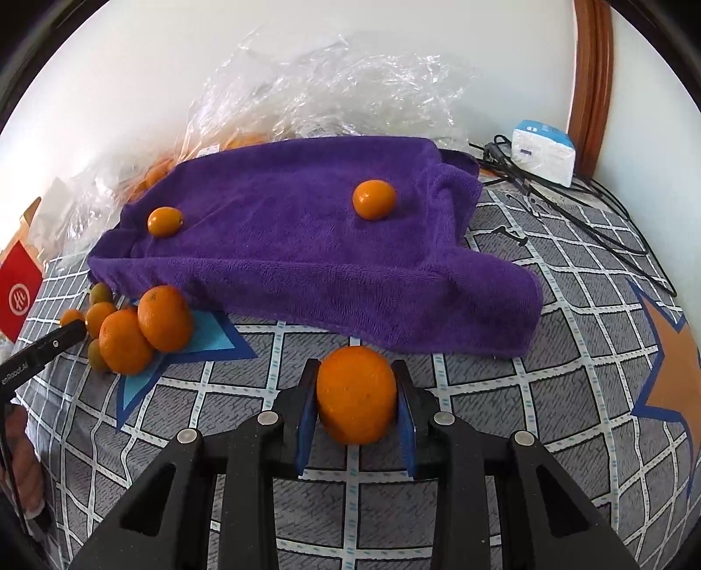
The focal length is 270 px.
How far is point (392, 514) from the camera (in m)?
0.084
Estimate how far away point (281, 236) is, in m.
0.195
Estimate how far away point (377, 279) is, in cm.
11.9
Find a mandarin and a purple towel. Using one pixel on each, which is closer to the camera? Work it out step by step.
Mandarin: pixel (356, 394), depth: about 8.9 cm
Purple towel: pixel (306, 245), depth: about 18.5 cm
Comparison: 8.9 < 18.5
Closer: mandarin
